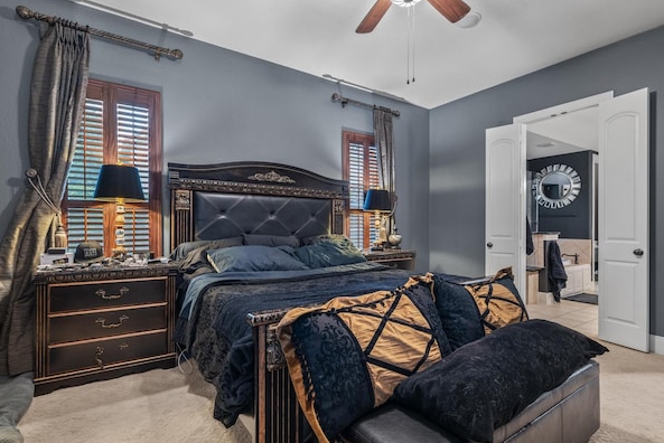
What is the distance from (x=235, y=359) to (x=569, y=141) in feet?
22.5

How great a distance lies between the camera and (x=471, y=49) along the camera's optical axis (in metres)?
3.52

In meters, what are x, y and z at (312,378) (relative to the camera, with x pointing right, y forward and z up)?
(-0.06, 1.15, -0.53)

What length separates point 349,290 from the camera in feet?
6.67

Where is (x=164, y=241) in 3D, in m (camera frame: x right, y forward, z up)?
(-1.56, 3.20, -0.18)

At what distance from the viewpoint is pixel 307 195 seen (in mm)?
3917

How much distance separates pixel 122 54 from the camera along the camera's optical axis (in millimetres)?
3039

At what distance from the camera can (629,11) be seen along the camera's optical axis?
113 inches

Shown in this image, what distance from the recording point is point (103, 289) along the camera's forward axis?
2.47 m

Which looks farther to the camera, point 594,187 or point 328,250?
point 594,187

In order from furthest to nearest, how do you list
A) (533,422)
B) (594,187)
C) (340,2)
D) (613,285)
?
(594,187) > (613,285) > (340,2) > (533,422)

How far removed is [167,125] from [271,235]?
1.42 meters

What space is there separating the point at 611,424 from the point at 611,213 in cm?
218

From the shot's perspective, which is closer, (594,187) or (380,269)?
(380,269)

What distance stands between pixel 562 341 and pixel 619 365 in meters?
1.82

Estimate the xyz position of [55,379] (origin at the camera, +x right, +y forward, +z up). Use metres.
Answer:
(-1.87, 2.34, -1.07)

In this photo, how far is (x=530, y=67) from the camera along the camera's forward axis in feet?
12.8

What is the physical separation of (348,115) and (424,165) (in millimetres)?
1548

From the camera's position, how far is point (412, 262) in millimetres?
4239

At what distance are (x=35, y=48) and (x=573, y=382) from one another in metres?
4.16

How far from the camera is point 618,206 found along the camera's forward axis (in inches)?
128

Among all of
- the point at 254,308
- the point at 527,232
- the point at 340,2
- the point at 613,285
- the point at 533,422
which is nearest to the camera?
the point at 533,422

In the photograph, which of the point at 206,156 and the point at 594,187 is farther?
the point at 594,187
